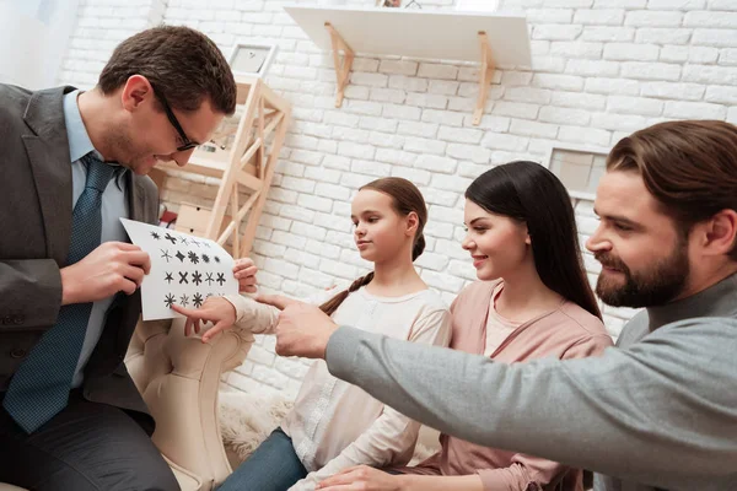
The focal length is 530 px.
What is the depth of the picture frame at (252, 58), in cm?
282.2
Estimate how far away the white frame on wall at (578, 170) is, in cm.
226.4
